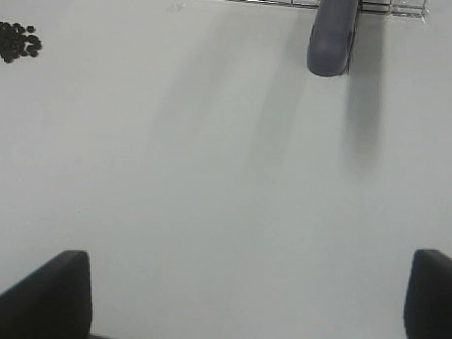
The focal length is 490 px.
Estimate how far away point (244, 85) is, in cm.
49.0
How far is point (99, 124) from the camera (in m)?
0.46
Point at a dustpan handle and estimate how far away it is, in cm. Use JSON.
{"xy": [332, 30], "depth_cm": 32.8}
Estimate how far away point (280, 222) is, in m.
0.39
